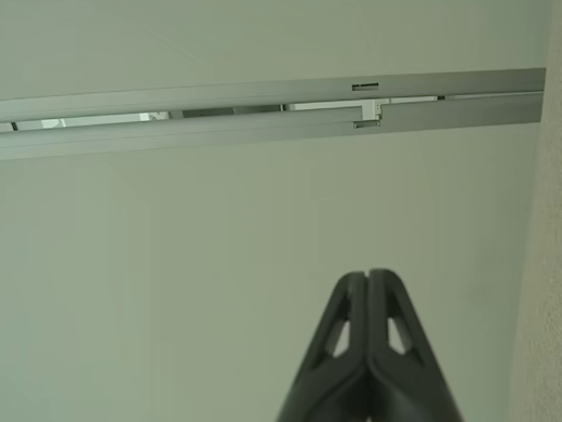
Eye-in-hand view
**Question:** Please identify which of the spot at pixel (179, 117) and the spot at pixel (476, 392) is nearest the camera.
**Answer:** The spot at pixel (179, 117).

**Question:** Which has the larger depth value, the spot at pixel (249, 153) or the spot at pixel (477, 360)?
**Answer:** The spot at pixel (477, 360).

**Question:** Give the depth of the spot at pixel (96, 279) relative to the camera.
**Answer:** 30.3 inches.

